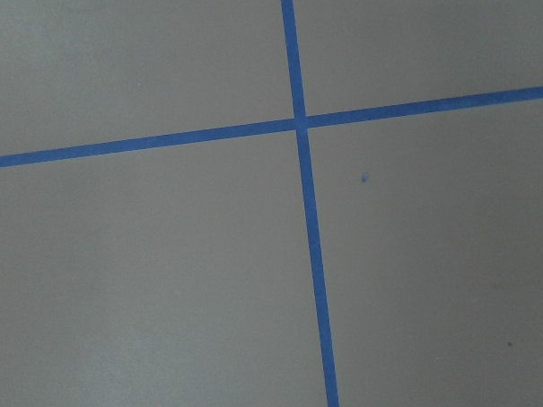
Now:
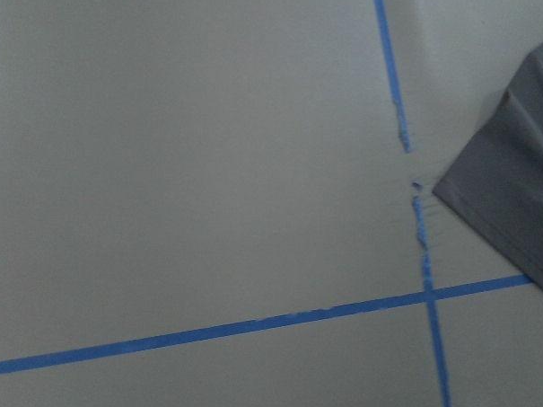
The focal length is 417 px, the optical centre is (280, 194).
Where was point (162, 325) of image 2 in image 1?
[472, 86]
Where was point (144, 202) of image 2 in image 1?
out of view
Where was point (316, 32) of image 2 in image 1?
out of view
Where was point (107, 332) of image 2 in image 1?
[415, 92]
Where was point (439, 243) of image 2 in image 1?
out of view
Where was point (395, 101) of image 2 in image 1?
out of view
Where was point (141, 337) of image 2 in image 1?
[450, 98]
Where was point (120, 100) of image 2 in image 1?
out of view
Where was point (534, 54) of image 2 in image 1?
out of view
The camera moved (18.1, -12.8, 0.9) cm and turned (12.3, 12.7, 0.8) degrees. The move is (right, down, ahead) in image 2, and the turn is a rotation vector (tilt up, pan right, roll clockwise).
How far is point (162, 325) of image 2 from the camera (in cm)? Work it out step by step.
In image 1: (472, 86)
Lens distortion: small
Corrected for the turn = (472, 86) rotated by (-12.3, -12.7, -0.8) degrees = (364, 181)
Disparity in x = 364 - 162 = 202 px
Pixels from centre = 364 - 280 = 84 px
Depth = (focal length * move right - pixels from centre * move ahead) / disparity = (417 * 18.1 - 84 * 0.9) / 202 = (7547.7 - 75.6) / 202 = 7472.1 / 202 = 37.0 cm
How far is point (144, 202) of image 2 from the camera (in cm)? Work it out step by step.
In image 1: out of view, so can't triangulate
Depth ≈ 38.7 cm
